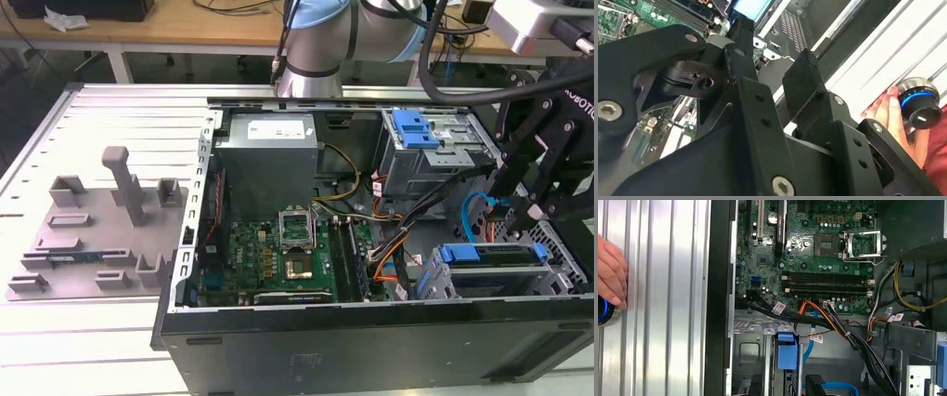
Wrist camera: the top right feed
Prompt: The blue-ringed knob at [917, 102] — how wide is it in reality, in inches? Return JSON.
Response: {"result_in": 2}

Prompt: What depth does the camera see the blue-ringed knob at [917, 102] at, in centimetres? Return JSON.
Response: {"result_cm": 41}

